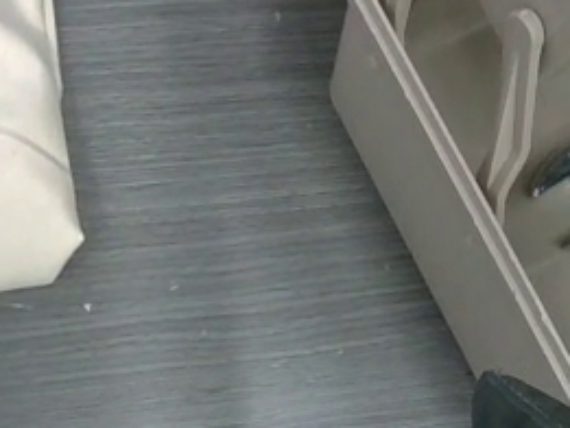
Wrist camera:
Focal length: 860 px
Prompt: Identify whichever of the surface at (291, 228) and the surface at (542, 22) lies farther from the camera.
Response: The surface at (291, 228)

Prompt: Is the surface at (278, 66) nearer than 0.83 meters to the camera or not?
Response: Yes

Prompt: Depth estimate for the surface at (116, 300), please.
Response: About 0.351 meters

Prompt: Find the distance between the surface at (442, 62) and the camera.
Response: About 0.393 meters

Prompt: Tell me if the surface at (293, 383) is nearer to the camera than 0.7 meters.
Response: Yes

